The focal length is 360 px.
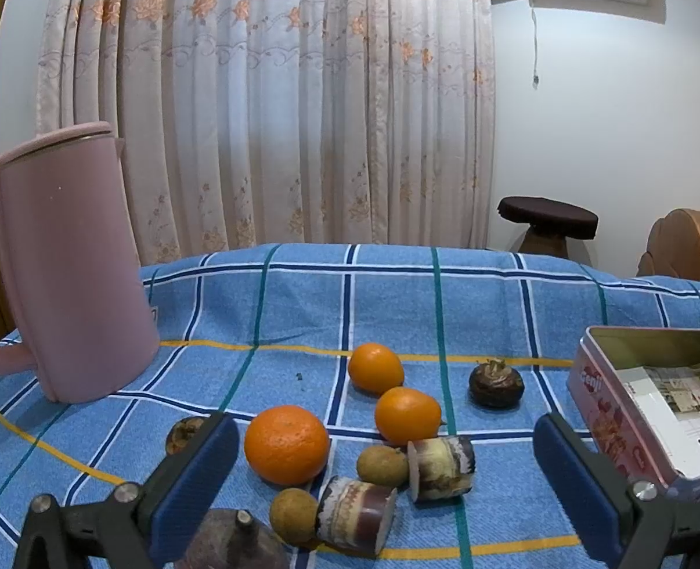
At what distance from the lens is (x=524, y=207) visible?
177.3 cm

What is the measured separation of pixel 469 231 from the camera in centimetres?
221.3

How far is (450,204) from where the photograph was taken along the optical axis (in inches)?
76.90

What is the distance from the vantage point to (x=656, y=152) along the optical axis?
1.510m

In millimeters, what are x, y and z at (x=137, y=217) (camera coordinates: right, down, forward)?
(-545, -180, 780)

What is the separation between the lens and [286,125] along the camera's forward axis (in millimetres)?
1053

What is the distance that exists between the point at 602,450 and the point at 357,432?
15.9 cm

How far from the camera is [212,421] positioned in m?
0.098

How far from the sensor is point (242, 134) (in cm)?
96.7

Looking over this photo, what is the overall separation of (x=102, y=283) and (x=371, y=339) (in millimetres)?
224

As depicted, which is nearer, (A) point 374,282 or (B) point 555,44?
(A) point 374,282

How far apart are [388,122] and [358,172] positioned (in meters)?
0.297

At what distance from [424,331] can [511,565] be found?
0.192 metres

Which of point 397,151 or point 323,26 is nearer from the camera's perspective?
point 323,26

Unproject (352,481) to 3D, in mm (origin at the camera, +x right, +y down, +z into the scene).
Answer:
(0, 89, 143)

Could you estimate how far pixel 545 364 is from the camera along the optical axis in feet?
0.824

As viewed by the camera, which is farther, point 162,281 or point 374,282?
point 162,281

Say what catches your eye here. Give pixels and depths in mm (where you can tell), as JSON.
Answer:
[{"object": "counter", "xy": [511, 295], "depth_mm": 281}, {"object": "big orange", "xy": [286, 443], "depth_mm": 163}, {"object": "small brown fruit", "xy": [181, 433]}, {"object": "tin", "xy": [621, 417], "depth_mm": 150}]
